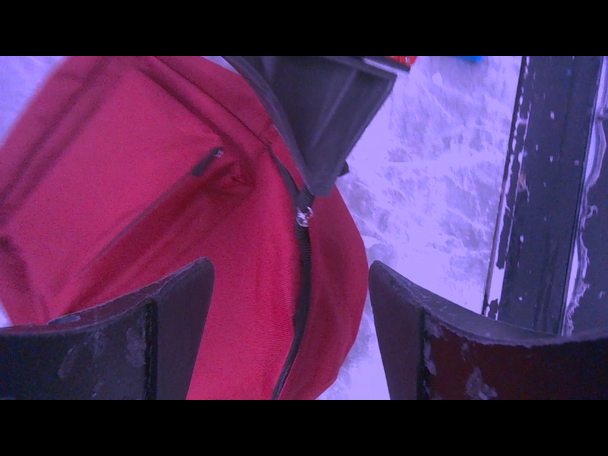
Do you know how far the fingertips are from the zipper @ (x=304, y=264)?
0.052 m
